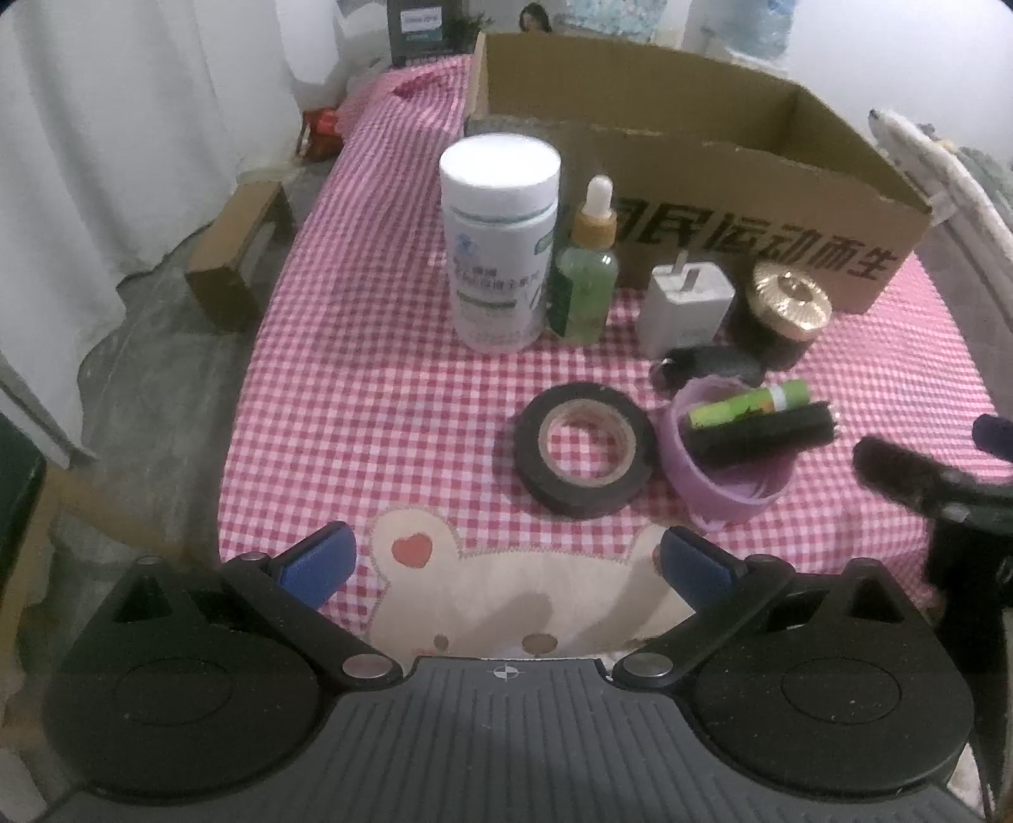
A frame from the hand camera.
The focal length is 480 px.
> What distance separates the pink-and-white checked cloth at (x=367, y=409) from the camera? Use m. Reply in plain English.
In camera coordinates, the pink-and-white checked cloth at (x=367, y=409) has a depth of 0.240 m.
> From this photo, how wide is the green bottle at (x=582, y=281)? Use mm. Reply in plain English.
From the image, the width of the green bottle at (x=582, y=281) is estimated at 30 mm.
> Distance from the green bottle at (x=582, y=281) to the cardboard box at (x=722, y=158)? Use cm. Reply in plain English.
distance from the cardboard box at (x=722, y=158) to the green bottle at (x=582, y=281) is roughly 10.1 cm
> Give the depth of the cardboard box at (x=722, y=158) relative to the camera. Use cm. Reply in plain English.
The cardboard box at (x=722, y=158) lies at roughly 19.8 cm from the camera.
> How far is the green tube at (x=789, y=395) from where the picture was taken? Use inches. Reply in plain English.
In this image, the depth of the green tube at (x=789, y=395) is roughly 8.1 in.
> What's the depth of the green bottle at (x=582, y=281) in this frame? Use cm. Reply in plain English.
Seen from the camera, the green bottle at (x=582, y=281) lies at a depth of 22.5 cm.
